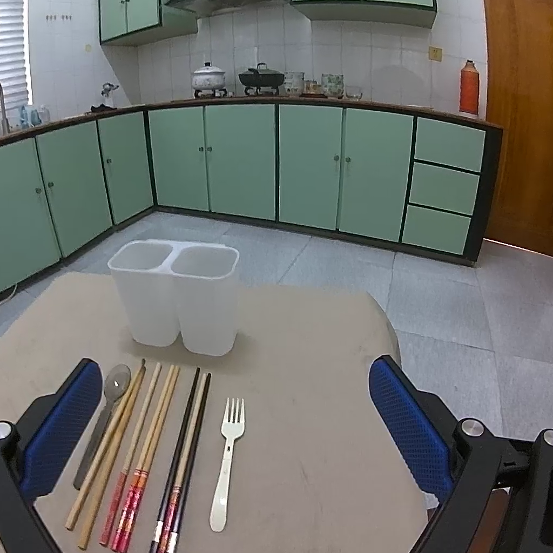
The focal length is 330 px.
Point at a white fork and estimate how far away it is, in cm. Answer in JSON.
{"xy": [234, 416], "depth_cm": 32.2}
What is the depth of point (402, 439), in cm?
7.9
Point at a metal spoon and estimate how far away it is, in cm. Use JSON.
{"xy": [116, 382], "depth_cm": 35.2}
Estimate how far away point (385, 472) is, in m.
0.244
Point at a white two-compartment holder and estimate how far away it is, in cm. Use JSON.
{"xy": [174, 284], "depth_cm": 35.8}
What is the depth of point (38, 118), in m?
1.792
